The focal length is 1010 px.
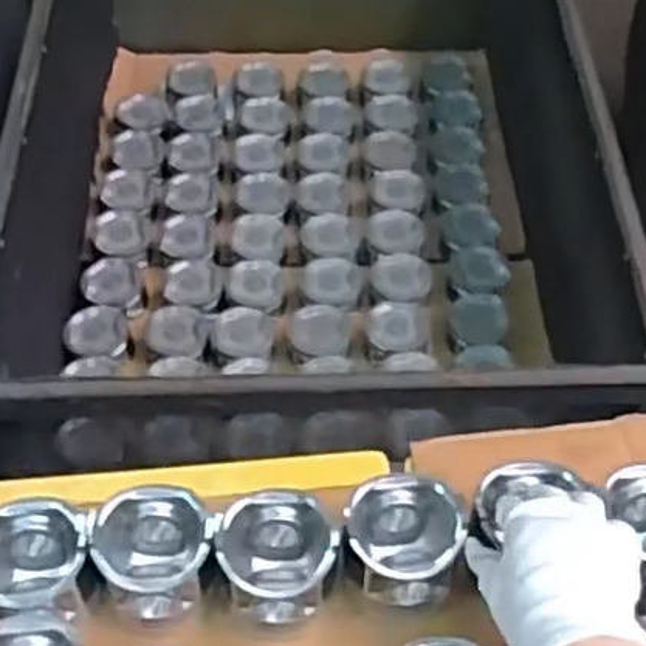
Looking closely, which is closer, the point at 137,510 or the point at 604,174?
the point at 137,510

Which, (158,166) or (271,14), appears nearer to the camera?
(158,166)

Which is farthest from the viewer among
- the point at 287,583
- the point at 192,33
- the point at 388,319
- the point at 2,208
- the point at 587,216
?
the point at 192,33

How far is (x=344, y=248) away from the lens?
155.0cm

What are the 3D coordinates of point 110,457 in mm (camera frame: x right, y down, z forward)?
(-293, 186, 1379)

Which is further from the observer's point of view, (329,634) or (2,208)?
(2,208)

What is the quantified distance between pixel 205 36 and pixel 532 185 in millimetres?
695

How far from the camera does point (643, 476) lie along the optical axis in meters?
0.712

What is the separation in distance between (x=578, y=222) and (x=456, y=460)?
60.9 cm

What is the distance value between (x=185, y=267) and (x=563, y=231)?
1.833 ft

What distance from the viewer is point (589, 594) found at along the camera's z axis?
56.2 cm

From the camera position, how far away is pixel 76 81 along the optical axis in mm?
1789

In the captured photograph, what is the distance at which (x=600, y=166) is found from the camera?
1.189 meters

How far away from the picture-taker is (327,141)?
171.4cm

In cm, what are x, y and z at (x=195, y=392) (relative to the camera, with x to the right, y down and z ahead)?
(-12.8, 7.1, 101.0)

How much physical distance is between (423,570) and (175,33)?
1408 mm

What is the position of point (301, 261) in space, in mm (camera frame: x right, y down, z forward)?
(-34, -96, 1569)

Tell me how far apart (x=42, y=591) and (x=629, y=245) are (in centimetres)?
72.5

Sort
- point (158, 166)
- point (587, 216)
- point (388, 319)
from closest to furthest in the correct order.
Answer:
1. point (587, 216)
2. point (388, 319)
3. point (158, 166)

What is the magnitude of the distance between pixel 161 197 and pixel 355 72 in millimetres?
440

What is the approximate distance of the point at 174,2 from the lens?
182.0 centimetres

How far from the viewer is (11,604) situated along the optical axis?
655 mm

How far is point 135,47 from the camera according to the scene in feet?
6.086
